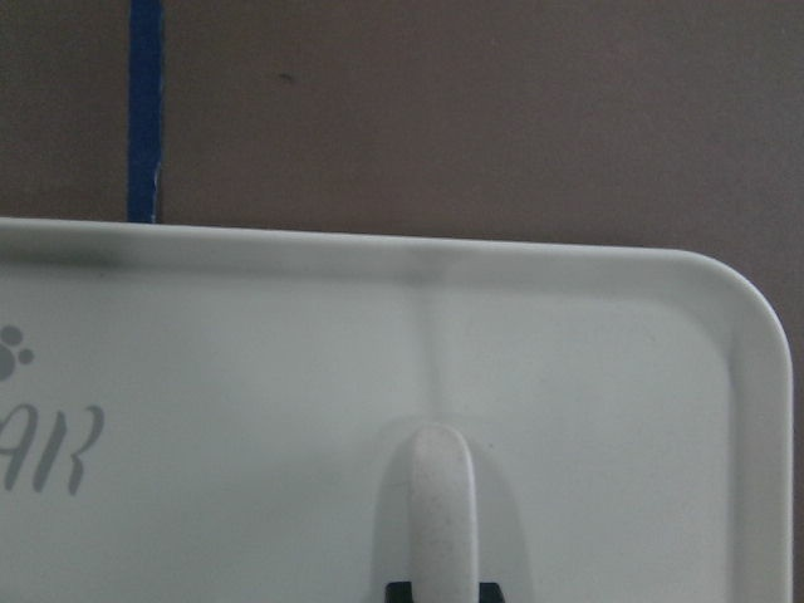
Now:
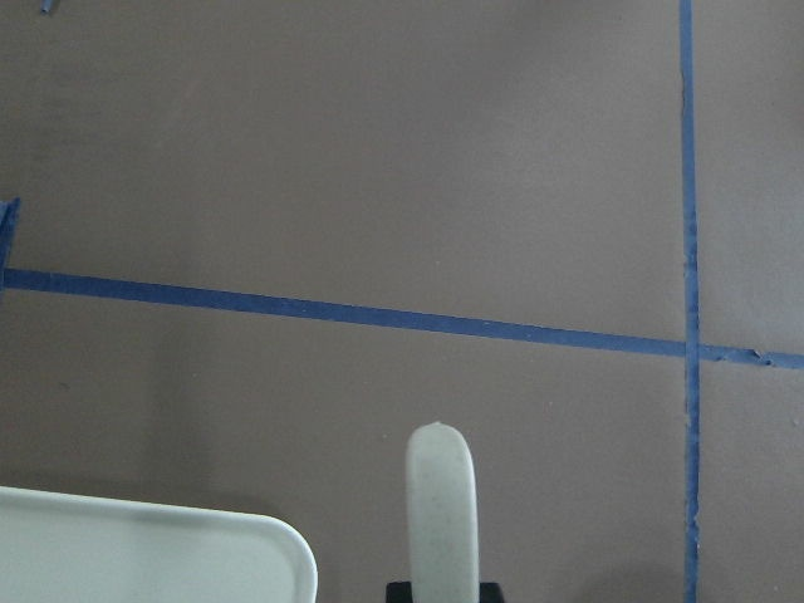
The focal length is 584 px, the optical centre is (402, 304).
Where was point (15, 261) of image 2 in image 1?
out of view
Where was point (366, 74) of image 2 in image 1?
out of view
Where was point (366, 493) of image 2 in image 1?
out of view
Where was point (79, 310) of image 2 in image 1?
out of view
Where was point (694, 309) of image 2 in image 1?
out of view
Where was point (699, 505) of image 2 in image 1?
out of view
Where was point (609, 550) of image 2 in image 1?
out of view
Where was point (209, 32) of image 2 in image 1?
out of view
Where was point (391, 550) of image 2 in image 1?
out of view
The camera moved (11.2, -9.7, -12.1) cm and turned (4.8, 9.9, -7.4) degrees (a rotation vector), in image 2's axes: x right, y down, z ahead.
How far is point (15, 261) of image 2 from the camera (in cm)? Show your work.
Match in image 1: out of view, so can't triangulate
Depth ~ 29.4 cm
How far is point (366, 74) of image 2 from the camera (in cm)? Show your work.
Match in image 1: out of view, so can't triangulate
Depth ~ 35.3 cm
